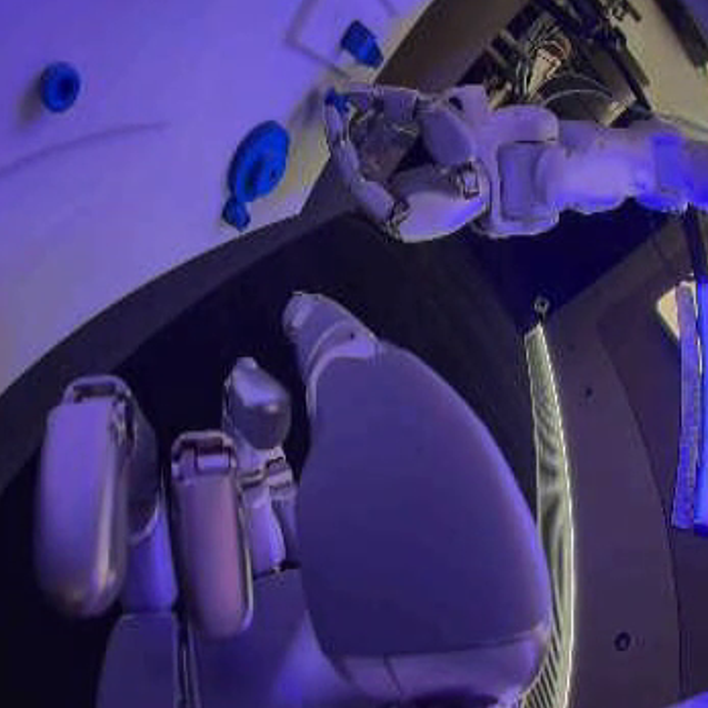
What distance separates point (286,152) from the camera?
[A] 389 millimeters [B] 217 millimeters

[B] 217 millimeters

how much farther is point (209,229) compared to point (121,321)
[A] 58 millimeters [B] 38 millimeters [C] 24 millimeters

[B] 38 millimeters

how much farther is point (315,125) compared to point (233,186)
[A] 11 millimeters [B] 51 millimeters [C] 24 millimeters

[B] 51 millimeters

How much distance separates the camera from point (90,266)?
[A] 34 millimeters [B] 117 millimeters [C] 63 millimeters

[B] 117 millimeters

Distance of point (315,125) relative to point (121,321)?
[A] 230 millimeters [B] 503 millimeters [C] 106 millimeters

[A] 230 millimeters

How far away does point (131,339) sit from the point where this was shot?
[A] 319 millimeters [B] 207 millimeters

[B] 207 millimeters

